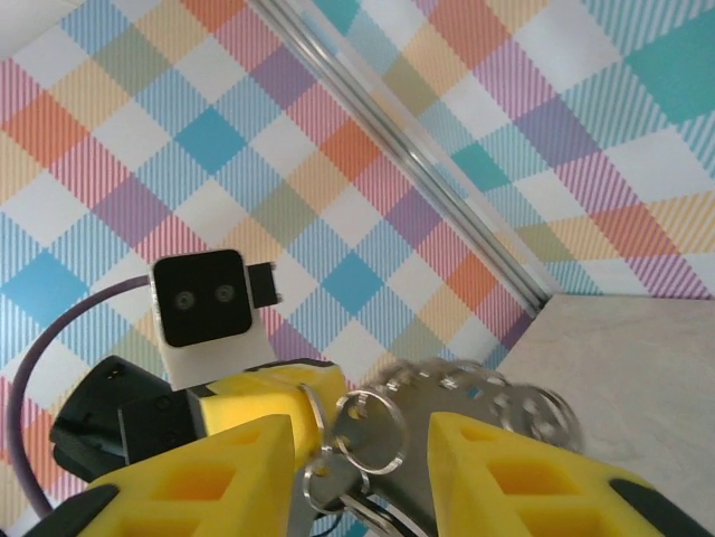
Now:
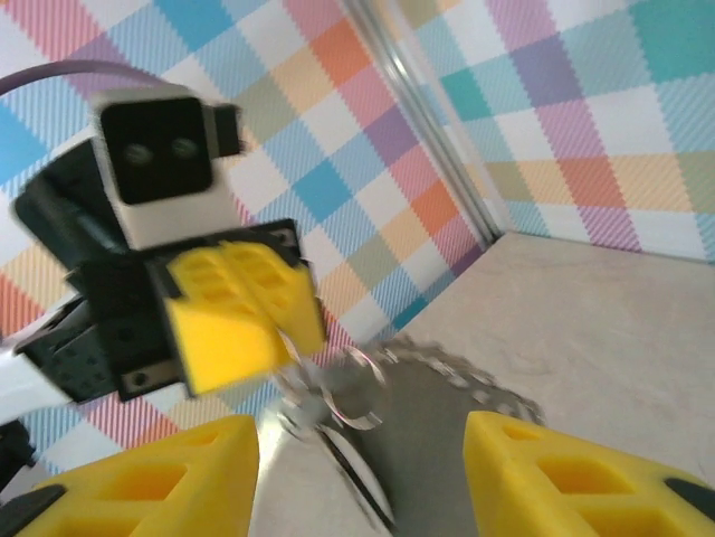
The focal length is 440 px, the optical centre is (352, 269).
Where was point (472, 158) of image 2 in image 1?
[500, 225]
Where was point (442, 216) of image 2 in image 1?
[481, 288]
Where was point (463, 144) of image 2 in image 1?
[488, 214]
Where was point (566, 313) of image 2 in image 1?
[641, 380]
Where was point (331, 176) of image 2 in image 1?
[359, 267]
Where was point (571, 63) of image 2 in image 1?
[579, 119]
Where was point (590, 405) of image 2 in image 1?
[700, 498]
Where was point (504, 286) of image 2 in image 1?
[562, 356]
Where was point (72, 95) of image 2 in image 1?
[107, 233]
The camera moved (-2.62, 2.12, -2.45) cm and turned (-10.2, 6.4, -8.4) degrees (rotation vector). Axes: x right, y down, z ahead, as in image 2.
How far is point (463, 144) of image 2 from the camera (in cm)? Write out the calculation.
In image 1: (488, 214)
Lens distortion: small
Without the rotation = (488, 214) rotated by (10.2, -6.4, 8.4) degrees = (452, 152)
Parallax in x = 452 - 463 = -11 px
Pixels from centre = 452 - 352 = 100 px
Depth = (focal length × move right - pixels from centre × move ahead) / parallax = (440 × (-2.62) - 100 × (-2.45)) / (-11) = (-1152.8 - (-245)) / (-11) = -907.8 / (-11) = 82.5 cm
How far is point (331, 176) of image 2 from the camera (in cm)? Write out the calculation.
In image 1: (359, 267)
Lens distortion: small
Without the rotation = (359, 267) rotated by (10.2, -6.4, 8.4) degrees = (316, 185)
Parallax in x = 316 - 331 = -15 px
Pixels from centre = 316 - 352 = -36 px
Depth = (focal length × move right - pixels from centre × move ahead) / parallax = (440 × (-2.62) - (-36) × (-2.45)) / (-15) = (-1152.8 - 88.2) / (-15) = -1241 / (-15) = 82.7 cm
